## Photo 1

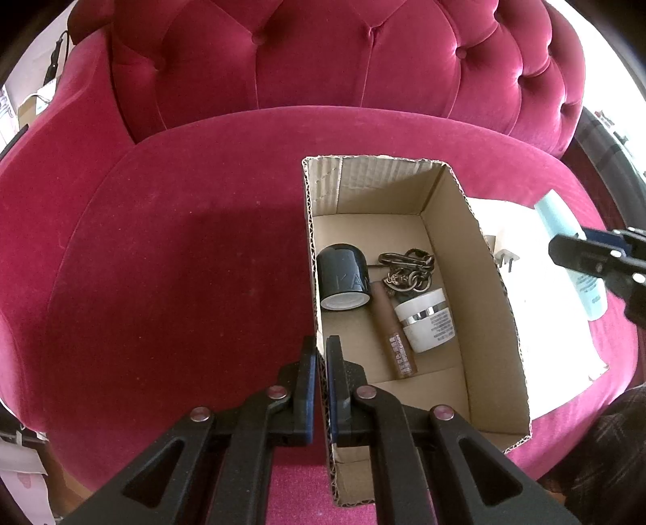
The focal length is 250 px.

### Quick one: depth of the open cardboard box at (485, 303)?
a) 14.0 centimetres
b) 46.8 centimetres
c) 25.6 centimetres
a)

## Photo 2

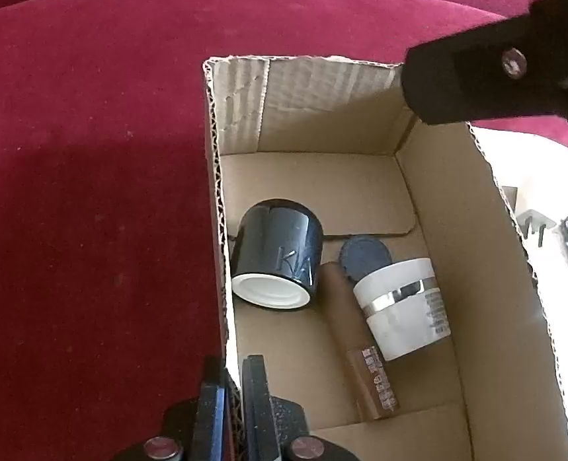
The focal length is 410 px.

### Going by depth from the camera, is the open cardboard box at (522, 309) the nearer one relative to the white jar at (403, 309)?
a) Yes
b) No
a)

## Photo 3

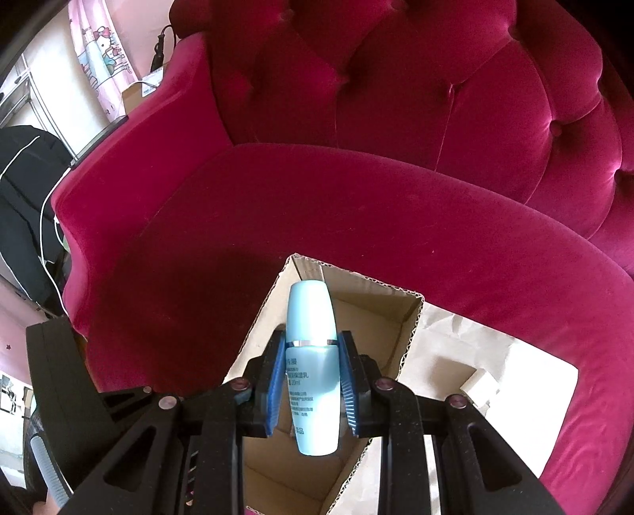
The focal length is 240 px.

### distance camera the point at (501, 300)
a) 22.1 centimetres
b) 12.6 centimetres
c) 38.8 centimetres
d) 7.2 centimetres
a)

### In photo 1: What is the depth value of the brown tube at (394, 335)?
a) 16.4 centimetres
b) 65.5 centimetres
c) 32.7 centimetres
a)

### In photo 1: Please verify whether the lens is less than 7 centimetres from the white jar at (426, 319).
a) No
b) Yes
a)

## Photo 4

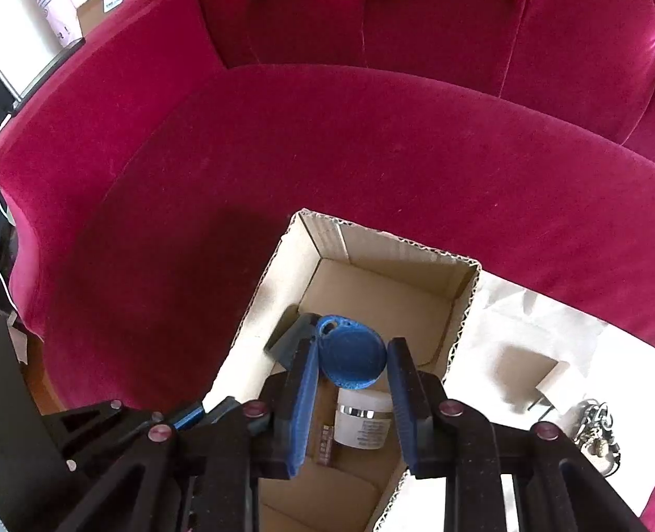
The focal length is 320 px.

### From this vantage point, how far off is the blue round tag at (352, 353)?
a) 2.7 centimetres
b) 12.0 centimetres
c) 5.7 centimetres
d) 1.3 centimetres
b)

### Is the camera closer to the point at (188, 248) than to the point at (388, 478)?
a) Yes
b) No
b)

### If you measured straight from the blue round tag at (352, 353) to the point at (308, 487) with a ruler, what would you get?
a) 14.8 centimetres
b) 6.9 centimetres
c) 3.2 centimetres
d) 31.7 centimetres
a)

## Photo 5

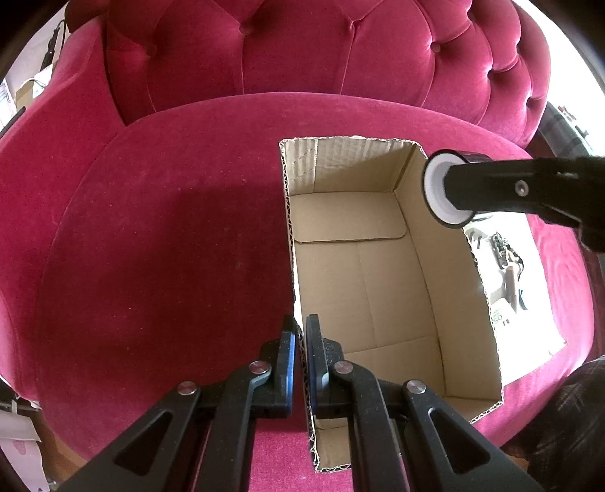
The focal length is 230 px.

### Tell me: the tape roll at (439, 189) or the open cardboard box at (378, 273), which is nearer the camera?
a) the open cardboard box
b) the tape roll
b)

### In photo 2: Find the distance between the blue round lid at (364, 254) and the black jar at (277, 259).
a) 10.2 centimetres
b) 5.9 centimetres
b)

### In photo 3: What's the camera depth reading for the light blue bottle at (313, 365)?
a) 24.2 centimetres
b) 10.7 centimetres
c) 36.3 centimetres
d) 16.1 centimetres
b)

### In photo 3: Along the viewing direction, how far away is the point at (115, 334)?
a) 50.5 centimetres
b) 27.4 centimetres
b)

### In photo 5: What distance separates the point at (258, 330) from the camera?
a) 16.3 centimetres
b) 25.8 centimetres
a)

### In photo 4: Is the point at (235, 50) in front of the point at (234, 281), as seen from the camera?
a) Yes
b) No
b)

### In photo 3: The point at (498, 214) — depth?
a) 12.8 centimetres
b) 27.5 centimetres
b)

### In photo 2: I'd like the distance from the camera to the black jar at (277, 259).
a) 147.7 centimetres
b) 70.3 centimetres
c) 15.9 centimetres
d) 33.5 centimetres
c)

